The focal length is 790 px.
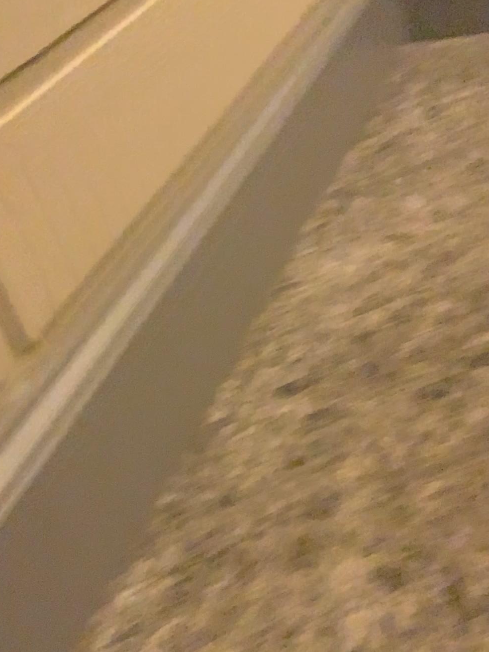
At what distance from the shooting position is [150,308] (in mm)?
1194

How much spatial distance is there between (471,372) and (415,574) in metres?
0.39

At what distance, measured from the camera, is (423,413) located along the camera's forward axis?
1261 mm

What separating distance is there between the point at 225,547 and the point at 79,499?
0.24 meters

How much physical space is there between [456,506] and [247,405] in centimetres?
41

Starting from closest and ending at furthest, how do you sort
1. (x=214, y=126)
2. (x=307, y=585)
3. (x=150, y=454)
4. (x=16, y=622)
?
(x=16, y=622) → (x=307, y=585) → (x=150, y=454) → (x=214, y=126)

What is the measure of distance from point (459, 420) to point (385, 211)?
69 centimetres

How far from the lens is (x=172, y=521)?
1.20 m

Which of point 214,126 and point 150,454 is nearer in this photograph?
point 150,454

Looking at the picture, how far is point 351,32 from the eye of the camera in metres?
2.08

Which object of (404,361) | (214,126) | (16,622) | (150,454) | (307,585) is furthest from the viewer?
(214,126)

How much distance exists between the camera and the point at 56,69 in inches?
41.6

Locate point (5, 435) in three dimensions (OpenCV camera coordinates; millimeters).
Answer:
(-307, 141, 1003)

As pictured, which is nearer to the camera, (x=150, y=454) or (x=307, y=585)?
(x=307, y=585)

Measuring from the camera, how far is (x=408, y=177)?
189 cm

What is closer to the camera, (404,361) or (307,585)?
(307,585)

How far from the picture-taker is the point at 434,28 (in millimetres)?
2589

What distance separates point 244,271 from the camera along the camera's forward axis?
4.88ft

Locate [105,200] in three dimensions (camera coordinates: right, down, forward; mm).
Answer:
(-204, -184, 1157)

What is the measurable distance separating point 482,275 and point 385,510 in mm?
575

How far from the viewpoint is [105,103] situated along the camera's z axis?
1153mm

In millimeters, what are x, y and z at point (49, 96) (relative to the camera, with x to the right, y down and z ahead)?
(-258, -305, 1038)

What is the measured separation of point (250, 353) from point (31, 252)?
0.57m
